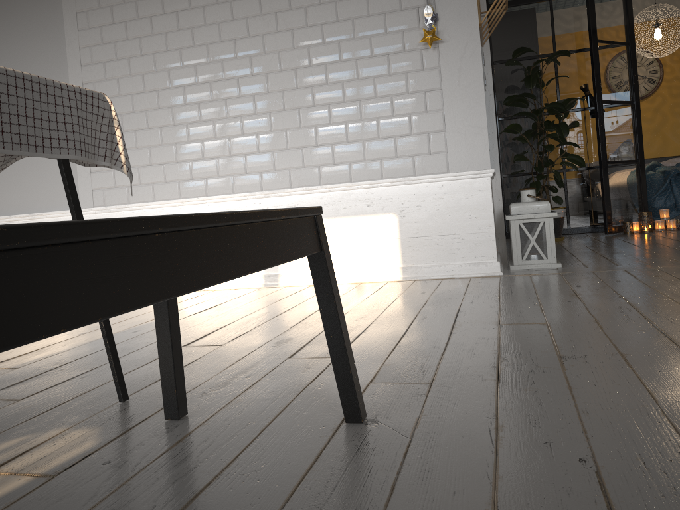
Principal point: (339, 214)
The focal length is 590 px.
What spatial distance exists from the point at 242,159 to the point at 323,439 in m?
2.71

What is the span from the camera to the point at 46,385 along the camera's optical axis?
1.74m

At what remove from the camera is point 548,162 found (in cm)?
508

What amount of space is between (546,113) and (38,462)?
557 centimetres

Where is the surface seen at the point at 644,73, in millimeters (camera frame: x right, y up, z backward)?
(4120, 1914, -7950)

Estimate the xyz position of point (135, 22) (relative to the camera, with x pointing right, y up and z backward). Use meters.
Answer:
(-1.34, 1.26, -3.84)

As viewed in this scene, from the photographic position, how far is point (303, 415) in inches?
51.1

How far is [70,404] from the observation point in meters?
1.53

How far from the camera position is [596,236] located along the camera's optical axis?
5.33m

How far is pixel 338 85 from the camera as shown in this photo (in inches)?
137

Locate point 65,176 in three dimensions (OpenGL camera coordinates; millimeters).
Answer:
(-636, 89, -1360)

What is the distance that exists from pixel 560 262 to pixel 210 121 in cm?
236

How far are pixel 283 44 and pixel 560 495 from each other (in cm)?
315

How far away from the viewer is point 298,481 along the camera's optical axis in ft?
3.21

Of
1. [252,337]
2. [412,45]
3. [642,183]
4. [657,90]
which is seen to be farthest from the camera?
[657,90]

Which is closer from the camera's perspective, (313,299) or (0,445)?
(0,445)

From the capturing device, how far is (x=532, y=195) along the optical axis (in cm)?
349

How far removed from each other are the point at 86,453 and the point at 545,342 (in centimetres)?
126

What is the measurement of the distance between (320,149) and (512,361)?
2.19 m

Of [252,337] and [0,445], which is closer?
[0,445]

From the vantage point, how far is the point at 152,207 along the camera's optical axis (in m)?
3.87

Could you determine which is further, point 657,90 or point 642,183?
point 657,90

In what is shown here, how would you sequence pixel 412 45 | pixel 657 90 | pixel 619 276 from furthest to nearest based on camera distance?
pixel 657 90, pixel 412 45, pixel 619 276
